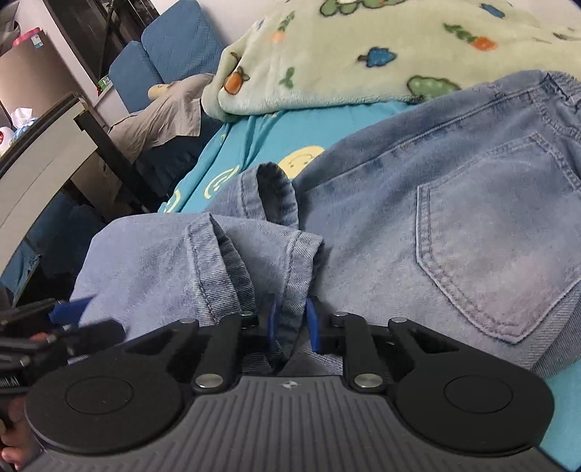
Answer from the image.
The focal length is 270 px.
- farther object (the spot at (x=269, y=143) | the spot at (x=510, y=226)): the spot at (x=269, y=143)
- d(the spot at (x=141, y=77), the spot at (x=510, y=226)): 1352 millimeters
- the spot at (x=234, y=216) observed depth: 195 millimeters
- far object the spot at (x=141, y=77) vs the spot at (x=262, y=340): the spot at (x=141, y=77)
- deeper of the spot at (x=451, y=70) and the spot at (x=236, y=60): the spot at (x=236, y=60)
